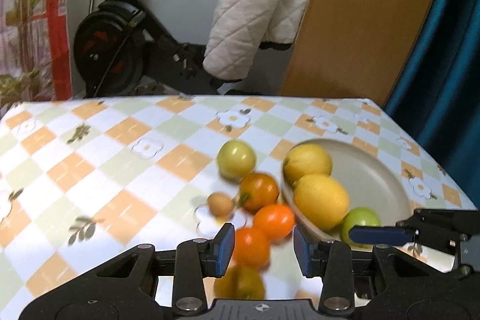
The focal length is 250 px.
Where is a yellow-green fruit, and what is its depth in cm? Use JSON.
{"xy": [319, 197], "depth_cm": 25.0}
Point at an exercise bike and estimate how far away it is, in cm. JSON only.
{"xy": [122, 43], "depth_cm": 87.2}
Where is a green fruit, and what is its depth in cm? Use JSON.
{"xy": [362, 216], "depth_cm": 25.2}
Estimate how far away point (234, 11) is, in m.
0.647
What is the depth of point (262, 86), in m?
1.300
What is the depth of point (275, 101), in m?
0.492
